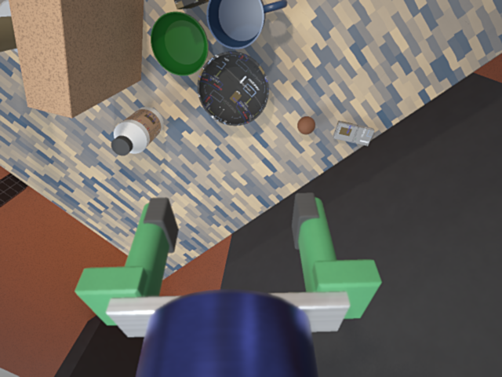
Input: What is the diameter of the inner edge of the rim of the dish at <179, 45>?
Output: around 88 mm
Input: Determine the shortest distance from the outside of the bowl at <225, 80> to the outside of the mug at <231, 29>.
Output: around 9 mm
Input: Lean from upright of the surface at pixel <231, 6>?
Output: around 90 deg
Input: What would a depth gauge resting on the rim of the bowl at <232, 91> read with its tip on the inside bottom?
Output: around 37 mm
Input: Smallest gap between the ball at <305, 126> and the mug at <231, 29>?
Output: around 151 mm
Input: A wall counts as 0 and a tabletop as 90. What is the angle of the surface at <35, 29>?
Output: around 90 deg
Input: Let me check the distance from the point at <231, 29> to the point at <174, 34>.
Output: around 95 mm
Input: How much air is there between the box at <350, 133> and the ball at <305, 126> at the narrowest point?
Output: around 40 mm
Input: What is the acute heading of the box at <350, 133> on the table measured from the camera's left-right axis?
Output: around 11 deg
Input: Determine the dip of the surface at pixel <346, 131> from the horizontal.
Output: around 0 deg
